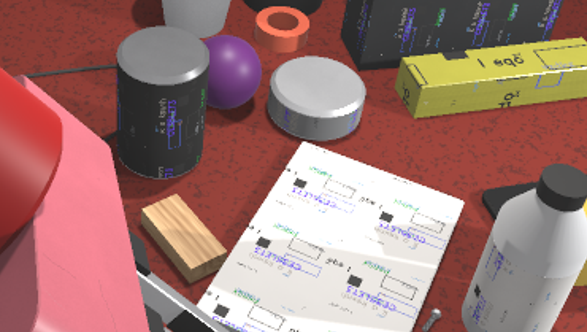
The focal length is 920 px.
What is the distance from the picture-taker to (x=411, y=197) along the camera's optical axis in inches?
30.56

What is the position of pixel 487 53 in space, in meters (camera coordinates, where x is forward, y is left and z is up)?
(0.887, -0.179, 0.106)

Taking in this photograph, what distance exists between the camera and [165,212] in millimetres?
718

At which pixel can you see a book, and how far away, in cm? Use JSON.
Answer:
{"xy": [335, 269], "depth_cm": 71.0}

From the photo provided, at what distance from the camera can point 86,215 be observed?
28.5 cm

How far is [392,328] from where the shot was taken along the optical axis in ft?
2.226

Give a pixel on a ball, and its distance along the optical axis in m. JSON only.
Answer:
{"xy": [232, 72], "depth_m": 0.795}

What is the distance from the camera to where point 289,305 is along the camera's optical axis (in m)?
0.679

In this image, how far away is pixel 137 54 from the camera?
2.318 ft

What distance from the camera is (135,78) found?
0.693 meters

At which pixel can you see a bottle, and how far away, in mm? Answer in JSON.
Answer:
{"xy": [530, 264], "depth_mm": 623}

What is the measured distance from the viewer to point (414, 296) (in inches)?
27.65
